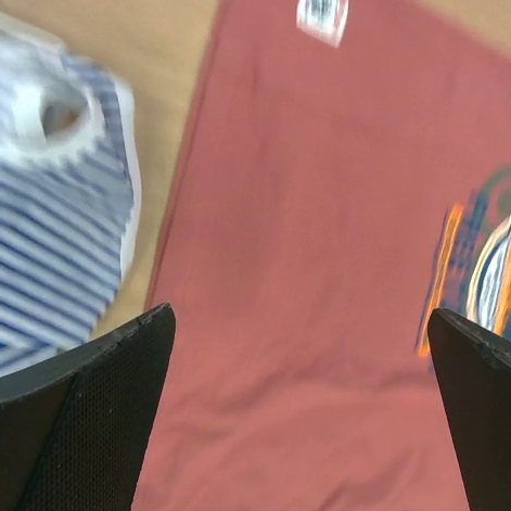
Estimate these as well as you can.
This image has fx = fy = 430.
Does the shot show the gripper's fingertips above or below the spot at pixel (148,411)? above
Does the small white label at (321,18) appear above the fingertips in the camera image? yes
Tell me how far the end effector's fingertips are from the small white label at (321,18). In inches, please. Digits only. 12
